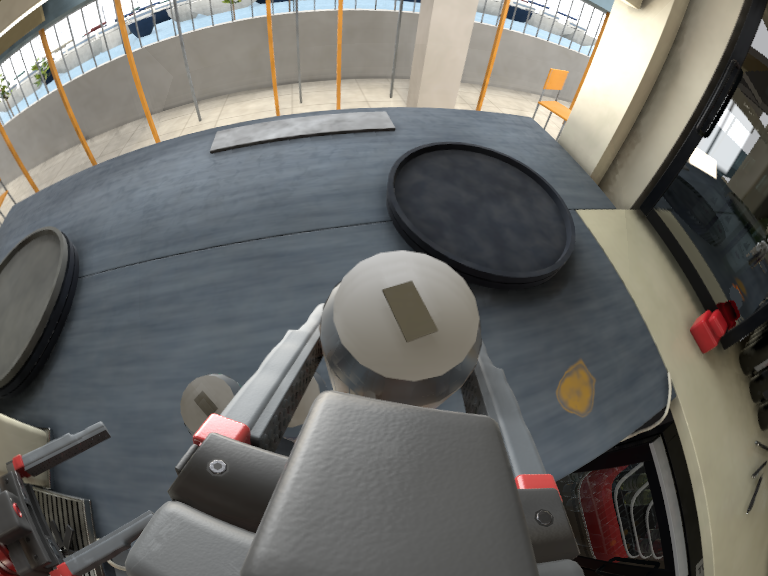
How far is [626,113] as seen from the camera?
1.693ft

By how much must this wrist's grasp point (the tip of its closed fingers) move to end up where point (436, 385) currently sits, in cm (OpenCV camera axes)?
(1.1, 1.0, -6.4)

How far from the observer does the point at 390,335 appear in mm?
105

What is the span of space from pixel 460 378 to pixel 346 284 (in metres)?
0.055

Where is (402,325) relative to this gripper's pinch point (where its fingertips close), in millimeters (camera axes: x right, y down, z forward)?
(-1, -10, -60)

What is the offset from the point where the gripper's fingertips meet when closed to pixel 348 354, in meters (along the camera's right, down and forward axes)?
(-0.019, -0.001, -0.063)

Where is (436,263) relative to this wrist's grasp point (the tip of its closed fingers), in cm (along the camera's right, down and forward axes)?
(1.4, -3.3, -4.3)

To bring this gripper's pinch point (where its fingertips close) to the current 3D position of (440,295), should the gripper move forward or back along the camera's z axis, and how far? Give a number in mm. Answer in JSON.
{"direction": "back", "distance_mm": 51}

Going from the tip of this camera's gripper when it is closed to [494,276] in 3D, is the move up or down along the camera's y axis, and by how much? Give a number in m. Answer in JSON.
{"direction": "up", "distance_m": 0.040}

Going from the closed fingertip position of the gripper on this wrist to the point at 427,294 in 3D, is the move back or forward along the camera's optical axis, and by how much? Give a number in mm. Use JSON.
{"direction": "back", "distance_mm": 51}

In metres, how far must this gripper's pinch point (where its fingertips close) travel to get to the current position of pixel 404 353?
0.065

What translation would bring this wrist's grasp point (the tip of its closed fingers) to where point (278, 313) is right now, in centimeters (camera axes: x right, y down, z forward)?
(-14.8, 1.1, 23.2)

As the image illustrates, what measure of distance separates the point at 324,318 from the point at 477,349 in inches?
2.40

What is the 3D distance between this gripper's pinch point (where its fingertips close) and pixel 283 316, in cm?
27.0

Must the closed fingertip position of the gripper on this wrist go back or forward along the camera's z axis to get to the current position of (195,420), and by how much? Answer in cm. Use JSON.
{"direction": "forward", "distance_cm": 4.3}

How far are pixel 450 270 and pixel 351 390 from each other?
0.060 meters

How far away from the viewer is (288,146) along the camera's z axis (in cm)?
61.6

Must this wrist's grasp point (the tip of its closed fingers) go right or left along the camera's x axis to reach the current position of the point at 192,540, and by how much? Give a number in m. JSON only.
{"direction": "left", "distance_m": 0.038}

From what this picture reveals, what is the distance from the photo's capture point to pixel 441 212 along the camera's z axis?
0.499 m

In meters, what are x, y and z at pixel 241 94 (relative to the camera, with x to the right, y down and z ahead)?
(-1.710, -2.322, 2.974)
